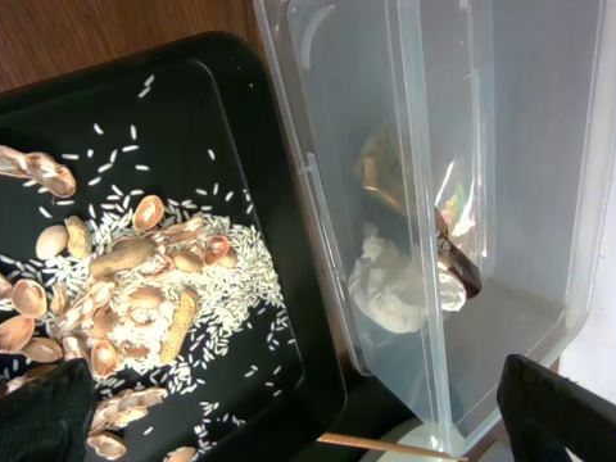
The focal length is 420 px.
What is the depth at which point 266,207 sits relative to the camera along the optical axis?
25.7 cm

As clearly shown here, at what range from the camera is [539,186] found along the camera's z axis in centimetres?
33.8

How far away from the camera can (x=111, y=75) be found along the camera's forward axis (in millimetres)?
188

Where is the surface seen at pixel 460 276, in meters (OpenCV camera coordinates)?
(0.123, 0.037, 0.339)

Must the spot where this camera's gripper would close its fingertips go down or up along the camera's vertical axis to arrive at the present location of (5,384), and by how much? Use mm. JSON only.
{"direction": "down", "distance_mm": 42}

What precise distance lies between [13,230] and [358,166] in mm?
192

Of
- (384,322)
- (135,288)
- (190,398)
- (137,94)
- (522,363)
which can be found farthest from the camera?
(384,322)

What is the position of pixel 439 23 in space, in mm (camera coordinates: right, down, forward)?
(92, -145, 293)

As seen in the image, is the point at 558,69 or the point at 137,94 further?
the point at 558,69

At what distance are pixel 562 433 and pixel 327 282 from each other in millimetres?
237

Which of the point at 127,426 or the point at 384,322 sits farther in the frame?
the point at 384,322

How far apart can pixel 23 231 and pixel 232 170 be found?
10.7 cm

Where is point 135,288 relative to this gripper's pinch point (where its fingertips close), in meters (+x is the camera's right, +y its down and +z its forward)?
(-0.089, -0.004, 0.124)

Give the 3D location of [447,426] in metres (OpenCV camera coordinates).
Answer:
(0.091, 0.128, 0.272)

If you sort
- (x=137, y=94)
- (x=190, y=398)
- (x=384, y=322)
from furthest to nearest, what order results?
1. (x=384, y=322)
2. (x=190, y=398)
3. (x=137, y=94)

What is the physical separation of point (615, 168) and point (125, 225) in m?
0.54

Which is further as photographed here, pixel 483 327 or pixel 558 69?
pixel 483 327

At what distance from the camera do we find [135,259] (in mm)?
214

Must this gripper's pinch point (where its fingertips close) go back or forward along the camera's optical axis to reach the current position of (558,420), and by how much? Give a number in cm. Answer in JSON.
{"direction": "back", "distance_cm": 2.0}

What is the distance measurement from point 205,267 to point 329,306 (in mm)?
115

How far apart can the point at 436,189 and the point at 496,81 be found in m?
0.10

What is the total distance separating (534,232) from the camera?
0.36 meters

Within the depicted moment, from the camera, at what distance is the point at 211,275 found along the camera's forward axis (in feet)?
0.81

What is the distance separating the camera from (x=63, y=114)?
0.596ft

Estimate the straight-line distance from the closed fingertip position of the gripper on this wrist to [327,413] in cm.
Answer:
23.5

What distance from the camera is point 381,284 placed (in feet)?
0.94

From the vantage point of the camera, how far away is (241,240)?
0.835 ft
